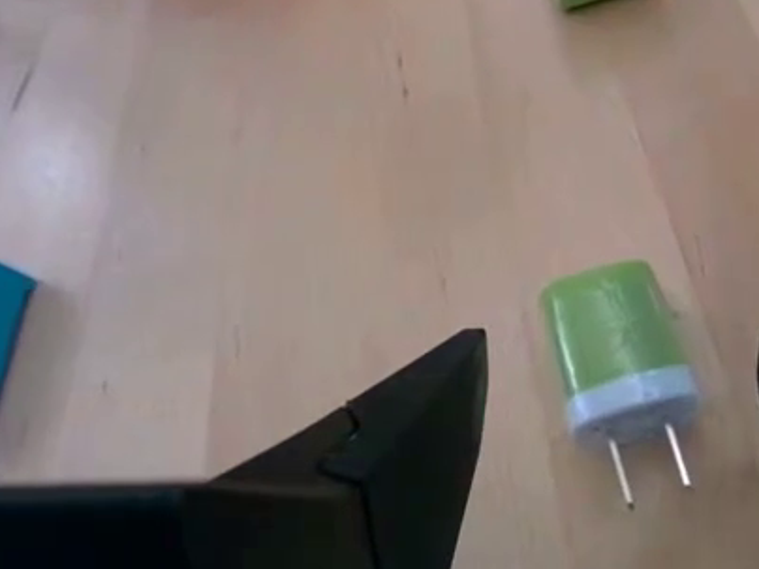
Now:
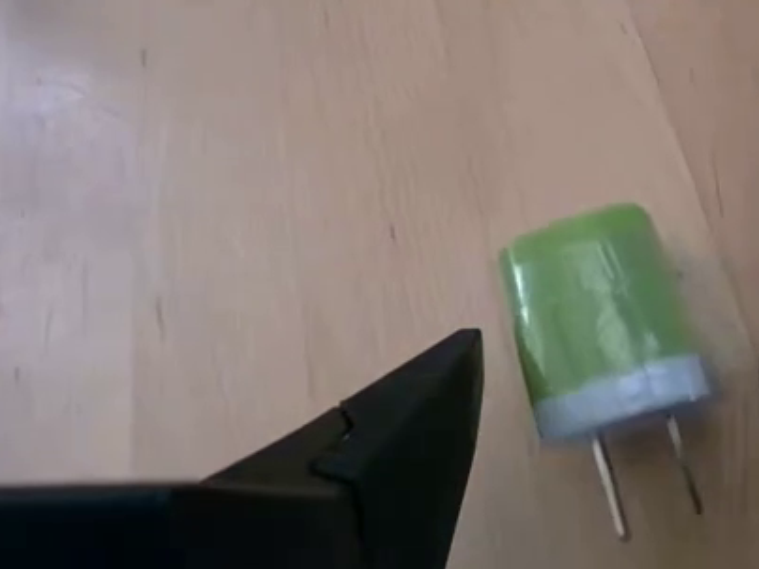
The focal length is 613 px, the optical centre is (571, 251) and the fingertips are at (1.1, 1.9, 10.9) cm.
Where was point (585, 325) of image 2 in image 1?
[600, 345]
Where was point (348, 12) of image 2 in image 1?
[412, 113]
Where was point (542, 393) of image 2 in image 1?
[570, 391]
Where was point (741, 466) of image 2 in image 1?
[720, 466]
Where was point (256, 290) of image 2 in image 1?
[324, 323]
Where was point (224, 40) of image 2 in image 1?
[308, 129]
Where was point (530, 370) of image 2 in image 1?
[560, 377]
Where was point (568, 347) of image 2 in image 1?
[586, 360]
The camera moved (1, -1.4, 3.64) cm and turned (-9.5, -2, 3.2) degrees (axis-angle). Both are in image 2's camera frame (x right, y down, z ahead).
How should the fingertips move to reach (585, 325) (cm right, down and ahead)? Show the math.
In image 1: (600, 345)
Lens distortion: small
Without the rotation = (600, 345) rotated by (9.5, 2, -3.2) degrees = (623, 240)
Disparity in y = 240 - 325 = -85 px
Pixels from centre = 240 - 251 = -11 px
Depth = (focal length × move down - pixels from centre × move ahead) / disparity = (613 × (-1.4) - (-11) × 3.64) / (-85) = (-858.2 - (-40.04)) / (-85) = -818.16 / (-85) = 9.6 cm
Right of the camera = (x - centre x) × depth / focal length = (585 - 571) × 9.6 / 613 = 0.2 cm
Down from the camera = (y - centre y) × depth / focal length = (325 - 251) × 9.6 / 613 = 1.2 cm
Offset = (right, down, depth) - fingertips = (0.2, 1.2, 9.6) - (1.1, 1.9, 10.9) = (-0.9, -0.7, -1.3) cm
Between the fingers? maybe
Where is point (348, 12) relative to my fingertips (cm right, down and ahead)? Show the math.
In image 1: (412, 113)
Lens distortion: small
Without the rotation = (412, 113) rotated by (9.5, 2, -3.2) degrees = (416, 12)
Disparity in x = 416 - 348 = 68 px
Pixels from centre = 416 - 571 = -155 px
Depth = (focal length × move right - pixels from centre × move ahead) / disparity = (613 × 1 - (-155) × 3.64) / 68 = (613 - (-564.2)) / 68 = 1177.2 / 68 = 17.3 cm
Right of the camera = (x - centre x) × depth / focal length = (348 - 571) × 17.3 / 613 = -6.3 cm
Down from the camera = (y - centre y) × depth / focal length = (12 - 251) × 17.3 / 613 = -6.7 cm
Offset = (right, down, depth) - fingertips = (-6.3, -6.7, 17.3) - (1.1, 1.9, 10.9) = (-7.4, -8.6, 6.4) cm
Between the fingers? no
